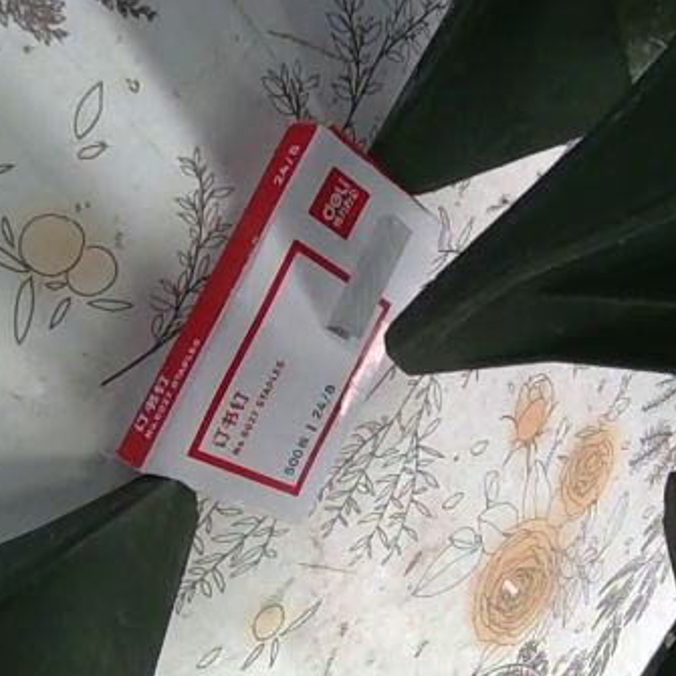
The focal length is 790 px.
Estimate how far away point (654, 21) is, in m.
0.132
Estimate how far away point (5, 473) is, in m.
0.128
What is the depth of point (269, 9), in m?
0.139
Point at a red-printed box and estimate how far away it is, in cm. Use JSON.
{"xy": [243, 418], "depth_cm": 14.3}
